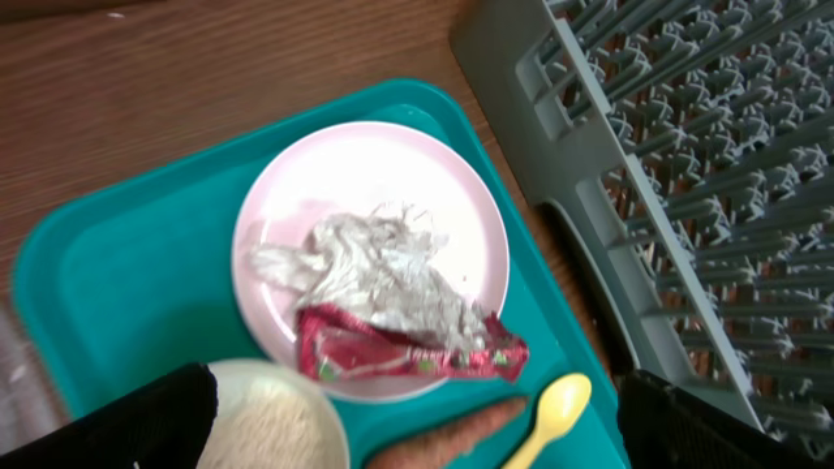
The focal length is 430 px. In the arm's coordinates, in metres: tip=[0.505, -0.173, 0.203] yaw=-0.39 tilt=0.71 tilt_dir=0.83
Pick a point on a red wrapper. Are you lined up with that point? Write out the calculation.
Red wrapper: at (348, 351)
Going straight down, the gripper lands at: (336, 347)
Gap right in the picture ≈ 0.007 m
Gap up in the picture ≈ -0.001 m
Picture right, in the arm's axes = (cos(yaw), sin(yaw)) = (cos(-0.39), sin(-0.39)) = (0.925, -0.380)
Picture up, in the arm's axes = (-sin(yaw), cos(yaw)) = (0.380, 0.925)
Move = gap right × picture right + gap up × picture up = 0.007 × (0.925, -0.380) + (-0.001) × (0.380, 0.925) = (0.006, -0.004) m
Target = tip + move = (0.505, -0.173) + (0.006, -0.004) = (0.511, -0.177) m
Length of the move = √(0.006² + (-0.004)²) = 0.007 m
Lined up (within 0.02 m)? 0.007 < 0.02, so yes
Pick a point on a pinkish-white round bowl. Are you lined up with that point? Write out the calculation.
Pinkish-white round bowl: at (360, 164)
Going straight down, the gripper lands at: (336, 347)
Gap right in the picture ≈ 0.012 m
Gap up in the picture ≈ 0.124 m
Picture right, in the arm's axes = (cos(yaw), sin(yaw)) = (cos(-0.39), sin(-0.39)) = (0.925, -0.380)
Picture up, in the arm's axes = (-sin(yaw), cos(yaw)) = (0.380, 0.925)
Move = gap right × picture right + gap up × picture up = 0.012 × (0.925, -0.380) + 0.124 × (0.380, 0.925) = (0.058, 0.110) m
Target = tip + move = (0.505, -0.173) + (0.058, 0.110) = (0.563, -0.063) m
Length of the move = √(0.058² + 0.110²) = 0.124 m
Lined up (within 0.02 m)? 0.124 ≥ 0.02, so no
